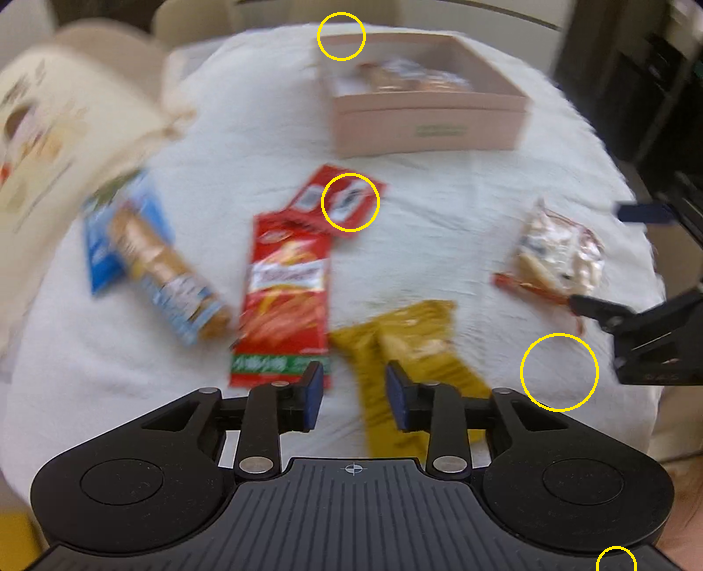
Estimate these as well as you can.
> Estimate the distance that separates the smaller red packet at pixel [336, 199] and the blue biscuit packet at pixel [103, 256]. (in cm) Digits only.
21
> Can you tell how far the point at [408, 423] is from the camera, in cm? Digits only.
10
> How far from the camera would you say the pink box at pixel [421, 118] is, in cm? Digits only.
26
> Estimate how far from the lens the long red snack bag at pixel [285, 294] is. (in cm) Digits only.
21
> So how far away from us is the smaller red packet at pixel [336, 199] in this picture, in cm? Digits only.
26
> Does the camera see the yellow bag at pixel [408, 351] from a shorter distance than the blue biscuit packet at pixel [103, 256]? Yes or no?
yes
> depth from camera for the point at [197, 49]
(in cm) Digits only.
54
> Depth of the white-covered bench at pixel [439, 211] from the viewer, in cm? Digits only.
26
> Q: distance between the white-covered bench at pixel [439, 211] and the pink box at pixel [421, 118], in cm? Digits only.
9
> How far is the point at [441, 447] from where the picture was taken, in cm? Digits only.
7
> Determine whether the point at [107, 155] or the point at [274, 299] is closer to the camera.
point at [274, 299]
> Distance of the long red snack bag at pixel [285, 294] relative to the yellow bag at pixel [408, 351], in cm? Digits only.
9
